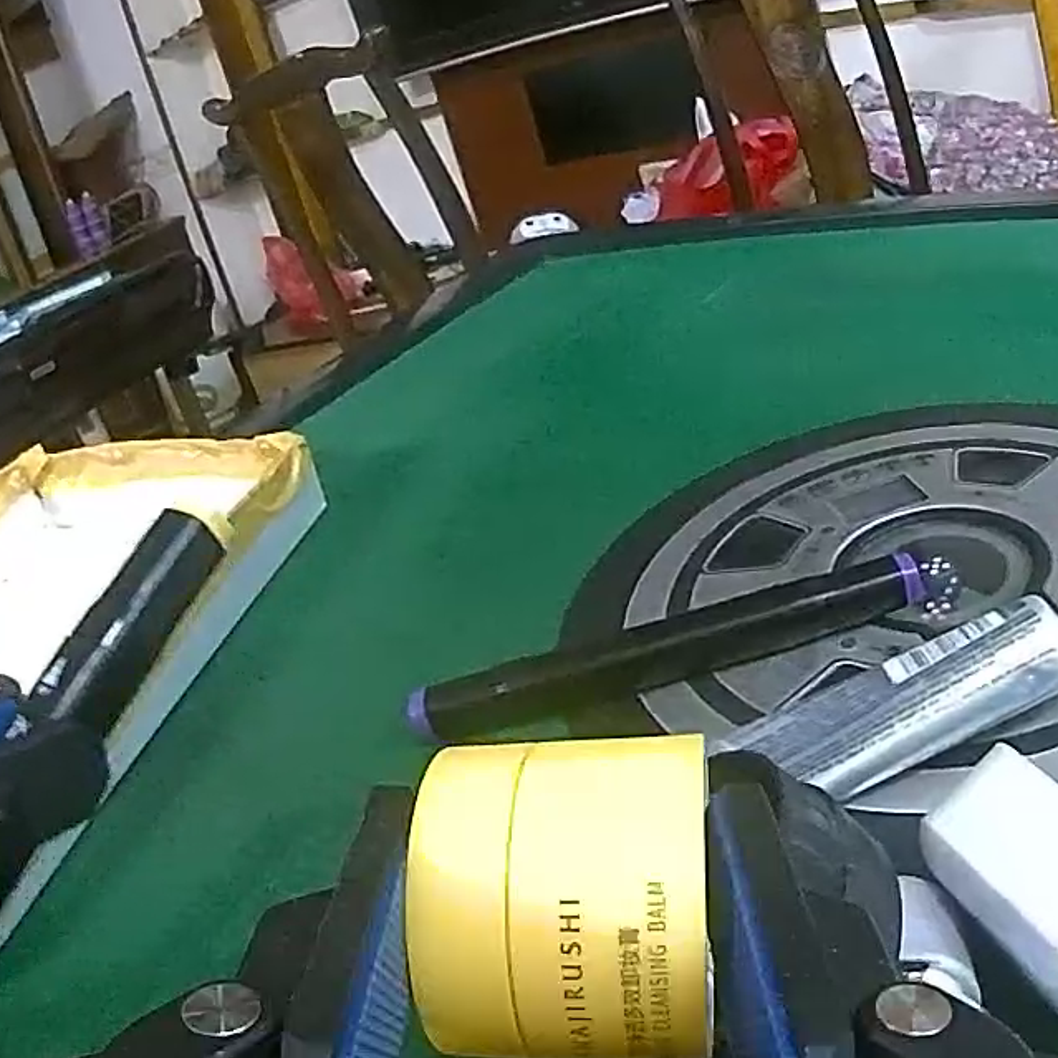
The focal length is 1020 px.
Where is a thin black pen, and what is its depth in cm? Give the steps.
Pixel: (663, 653)
Endpoints: (410, 723), (953, 569)
Size in the image = sqrt((953 - 410)**2 + (723 - 569)**2) = 564 px
True size ~ 16.1 cm
Depth = focal length * true size / size in the image = 1020 * 16.1 / 564 = 29.1 cm
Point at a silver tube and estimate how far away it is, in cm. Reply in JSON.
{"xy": [944, 686], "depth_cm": 21.6}
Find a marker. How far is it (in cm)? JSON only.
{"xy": [141, 603], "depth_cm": 17.4}
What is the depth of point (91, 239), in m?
2.98
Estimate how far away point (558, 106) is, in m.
2.30
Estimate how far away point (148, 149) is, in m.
2.94
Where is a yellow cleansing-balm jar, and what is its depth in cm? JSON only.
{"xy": [572, 893], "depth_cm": 10.4}
